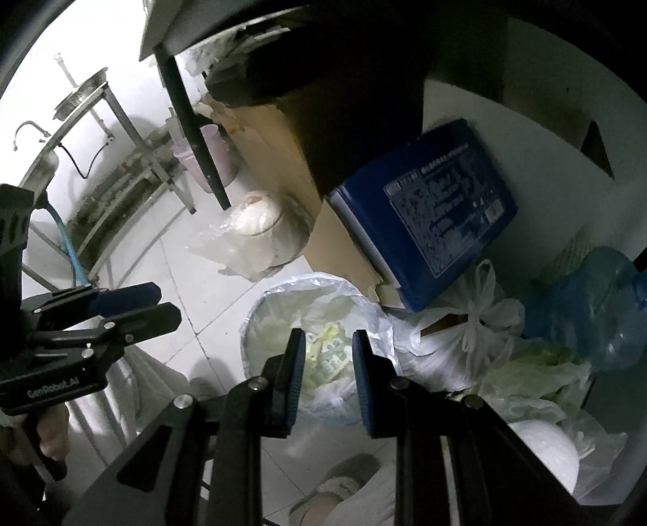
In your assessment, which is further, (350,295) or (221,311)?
(221,311)

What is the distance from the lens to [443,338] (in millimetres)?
332

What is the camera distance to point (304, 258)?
2.501 ft

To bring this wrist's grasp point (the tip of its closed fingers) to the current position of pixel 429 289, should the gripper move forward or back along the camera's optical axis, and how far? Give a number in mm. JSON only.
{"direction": "forward", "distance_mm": 154}

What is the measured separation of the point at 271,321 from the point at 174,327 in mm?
331

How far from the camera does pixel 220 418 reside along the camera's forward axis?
0.061 meters

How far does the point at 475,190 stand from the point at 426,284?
0.538ft

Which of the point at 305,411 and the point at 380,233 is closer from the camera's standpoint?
the point at 380,233

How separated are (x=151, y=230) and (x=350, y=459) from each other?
1295 mm

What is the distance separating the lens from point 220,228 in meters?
0.595

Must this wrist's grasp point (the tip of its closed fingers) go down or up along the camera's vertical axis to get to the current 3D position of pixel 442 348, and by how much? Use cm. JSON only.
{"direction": "down", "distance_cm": 8.1}

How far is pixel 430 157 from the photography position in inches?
11.15

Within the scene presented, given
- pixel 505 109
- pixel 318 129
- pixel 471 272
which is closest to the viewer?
pixel 505 109

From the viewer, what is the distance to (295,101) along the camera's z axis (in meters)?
0.342

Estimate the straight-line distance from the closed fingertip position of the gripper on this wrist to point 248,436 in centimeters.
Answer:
8.0

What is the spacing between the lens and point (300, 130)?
39.0 cm

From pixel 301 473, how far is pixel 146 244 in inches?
45.97

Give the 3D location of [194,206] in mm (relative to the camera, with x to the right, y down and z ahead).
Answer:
(-626, -298, 1020)

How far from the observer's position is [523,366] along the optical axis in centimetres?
25.1

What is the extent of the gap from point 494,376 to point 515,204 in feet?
0.917

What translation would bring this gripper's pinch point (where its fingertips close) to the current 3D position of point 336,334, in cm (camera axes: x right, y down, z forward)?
(1.6, 9.5, 36.7)

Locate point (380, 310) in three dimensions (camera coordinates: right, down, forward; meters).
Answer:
(0.080, 0.061, 0.366)

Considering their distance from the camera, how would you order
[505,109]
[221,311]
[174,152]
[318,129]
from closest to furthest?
[505,109] < [318,129] < [221,311] < [174,152]

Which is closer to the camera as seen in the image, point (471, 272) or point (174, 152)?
point (471, 272)

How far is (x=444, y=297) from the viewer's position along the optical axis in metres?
0.351

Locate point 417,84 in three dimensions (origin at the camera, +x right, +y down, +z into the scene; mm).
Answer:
(208, -432, 429)

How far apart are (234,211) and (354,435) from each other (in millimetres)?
643
